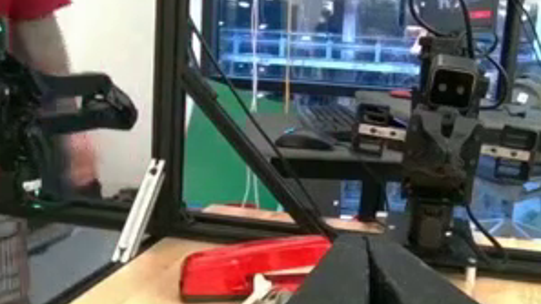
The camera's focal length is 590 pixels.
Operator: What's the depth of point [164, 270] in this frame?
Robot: The camera is separated from point [164, 270] by 0.72 m.
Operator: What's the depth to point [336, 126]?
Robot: The camera sees point [336, 126] at a depth of 1.40 m.
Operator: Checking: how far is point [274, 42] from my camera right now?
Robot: The range from the camera to point [274, 42] is 3.85 m.
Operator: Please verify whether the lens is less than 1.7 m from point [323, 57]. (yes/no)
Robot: No
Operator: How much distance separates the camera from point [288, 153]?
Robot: Point [288, 153] appears at a camera distance of 1.23 m.
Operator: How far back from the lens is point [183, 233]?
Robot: Seen from the camera, point [183, 233] lies at a depth of 0.84 m.
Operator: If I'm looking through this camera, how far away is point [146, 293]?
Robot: Point [146, 293] appears at a camera distance of 0.65 m.
